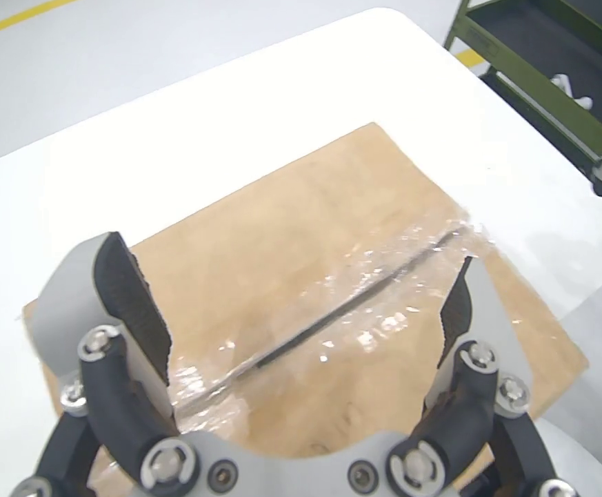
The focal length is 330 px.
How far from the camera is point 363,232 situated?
0.795 feet

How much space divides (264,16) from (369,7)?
1.818 feet

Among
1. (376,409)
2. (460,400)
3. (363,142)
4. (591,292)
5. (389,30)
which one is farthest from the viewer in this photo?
(389,30)

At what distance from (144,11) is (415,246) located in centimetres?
203.6

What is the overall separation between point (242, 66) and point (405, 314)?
50.9 centimetres

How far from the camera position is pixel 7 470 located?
312mm

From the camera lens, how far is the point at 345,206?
0.251 metres

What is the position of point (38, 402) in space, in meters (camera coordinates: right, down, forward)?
(-0.286, 0.168, 0.340)

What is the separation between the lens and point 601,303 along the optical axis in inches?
40.56

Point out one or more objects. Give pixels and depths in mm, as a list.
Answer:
- box (309,202): 253 mm

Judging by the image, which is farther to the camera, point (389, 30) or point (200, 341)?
point (389, 30)

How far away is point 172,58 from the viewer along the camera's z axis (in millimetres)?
1457

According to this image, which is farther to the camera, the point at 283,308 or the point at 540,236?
the point at 540,236

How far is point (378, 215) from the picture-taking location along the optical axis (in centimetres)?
24.8

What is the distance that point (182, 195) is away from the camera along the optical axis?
17.53 inches

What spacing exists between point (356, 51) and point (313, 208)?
454 mm

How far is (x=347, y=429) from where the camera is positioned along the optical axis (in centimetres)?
19.1

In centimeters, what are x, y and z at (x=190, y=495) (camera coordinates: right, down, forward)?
(-1.9, 4.2, 5.4)
